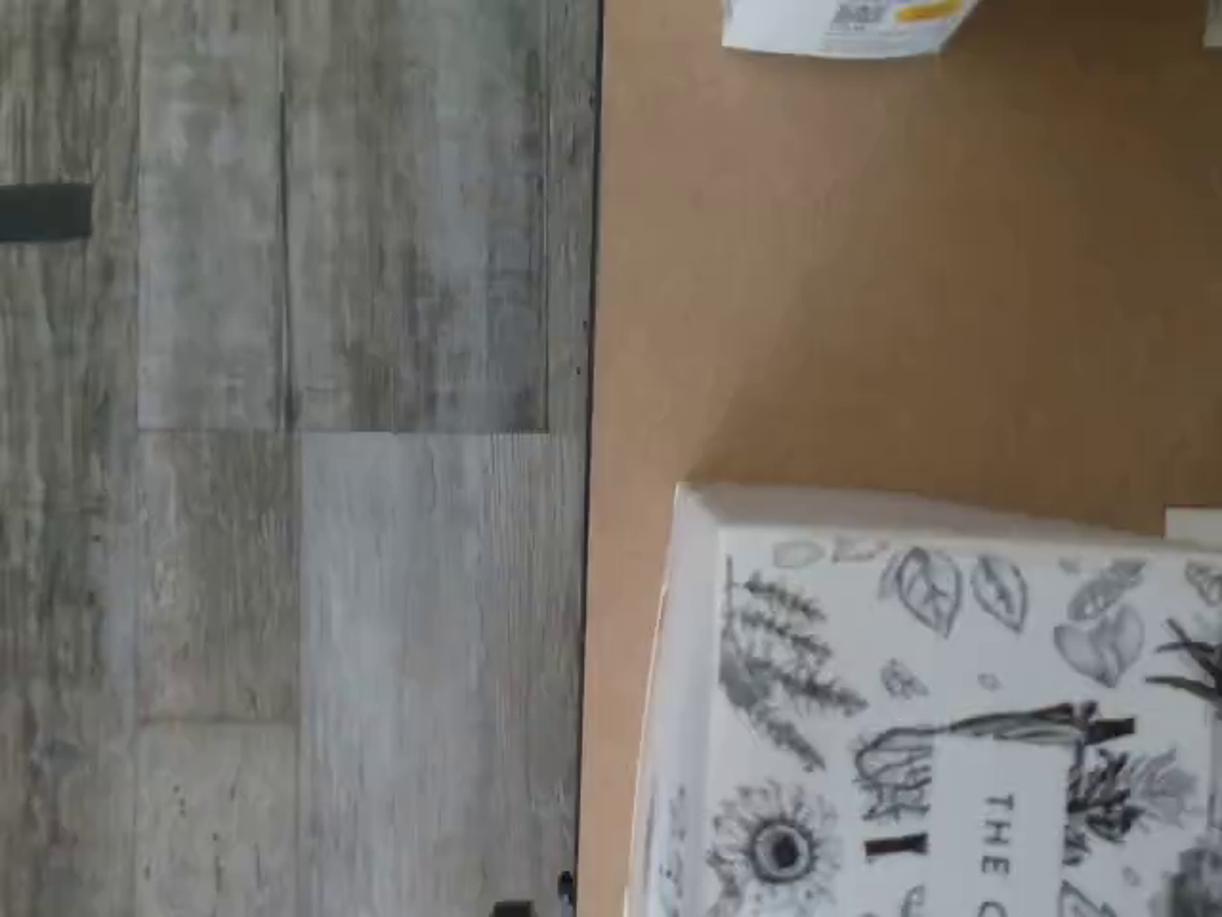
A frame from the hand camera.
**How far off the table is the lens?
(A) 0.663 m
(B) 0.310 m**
B

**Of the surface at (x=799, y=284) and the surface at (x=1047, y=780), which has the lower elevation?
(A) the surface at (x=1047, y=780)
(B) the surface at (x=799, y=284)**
B

